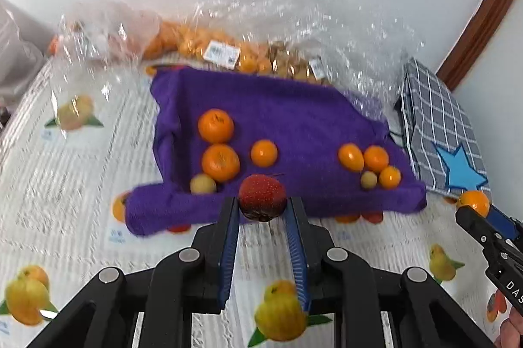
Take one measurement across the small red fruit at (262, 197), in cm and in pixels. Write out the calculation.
Actual size ≈ 2.0 cm
Edges: (238, 197), (286, 197)
Size in pixels = 286 - 238 = 48 px
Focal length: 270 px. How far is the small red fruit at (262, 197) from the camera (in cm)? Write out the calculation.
Distance from the camera = focal length · actual size / size in pixels = 270 · 2.0 / 48 = 11.2 cm
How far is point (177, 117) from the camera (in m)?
0.298
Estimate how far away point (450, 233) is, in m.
0.324
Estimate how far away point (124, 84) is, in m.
0.353
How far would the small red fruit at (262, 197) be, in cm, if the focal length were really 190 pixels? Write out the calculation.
Distance from the camera = focal length · actual size / size in pixels = 190 · 2.0 / 48 = 7.9 cm
